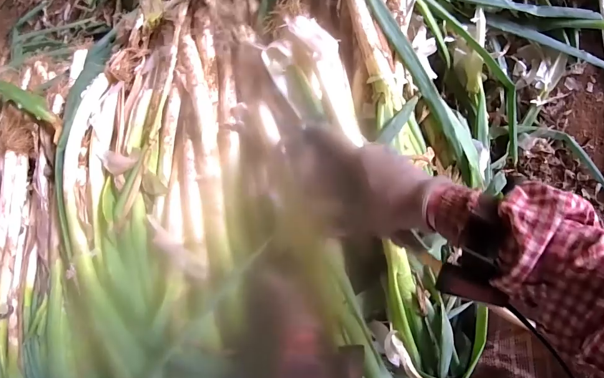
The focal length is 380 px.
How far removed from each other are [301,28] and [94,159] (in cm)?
33.0

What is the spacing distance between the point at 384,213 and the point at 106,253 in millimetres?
368

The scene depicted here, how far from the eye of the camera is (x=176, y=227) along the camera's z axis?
1.555 feet

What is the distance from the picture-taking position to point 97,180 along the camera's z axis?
479mm

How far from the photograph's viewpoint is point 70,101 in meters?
0.481

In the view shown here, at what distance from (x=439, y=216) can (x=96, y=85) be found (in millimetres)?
487

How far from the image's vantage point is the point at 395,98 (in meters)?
0.515

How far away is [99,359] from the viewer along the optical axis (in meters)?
0.431

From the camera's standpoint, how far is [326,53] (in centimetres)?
45.7

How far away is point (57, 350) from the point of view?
0.444m

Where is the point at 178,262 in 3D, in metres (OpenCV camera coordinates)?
(-0.157, 0.090, 0.464)

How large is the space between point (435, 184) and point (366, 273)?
212 millimetres

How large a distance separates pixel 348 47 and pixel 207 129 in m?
0.251

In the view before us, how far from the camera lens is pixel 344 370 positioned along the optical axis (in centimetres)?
36.8

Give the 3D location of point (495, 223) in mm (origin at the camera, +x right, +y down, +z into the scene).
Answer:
(151, 24, 272)

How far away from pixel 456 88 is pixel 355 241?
1.696 ft

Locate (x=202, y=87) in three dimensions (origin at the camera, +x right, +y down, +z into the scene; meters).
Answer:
(-0.131, -0.135, 0.483)

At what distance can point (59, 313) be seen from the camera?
0.455 meters
